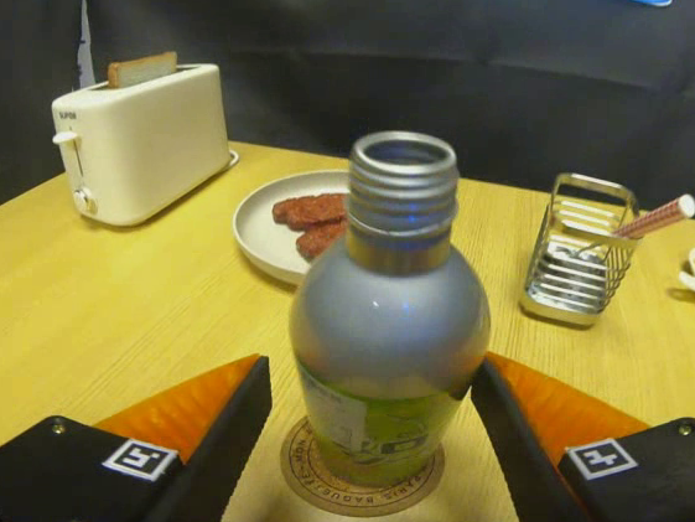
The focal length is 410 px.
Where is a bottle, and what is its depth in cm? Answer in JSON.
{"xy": [390, 325], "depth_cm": 9.2}
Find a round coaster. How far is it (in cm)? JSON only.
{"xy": [357, 497], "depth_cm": 14.7}
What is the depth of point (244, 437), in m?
0.10
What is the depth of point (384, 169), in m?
0.08
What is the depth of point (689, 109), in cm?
45.6
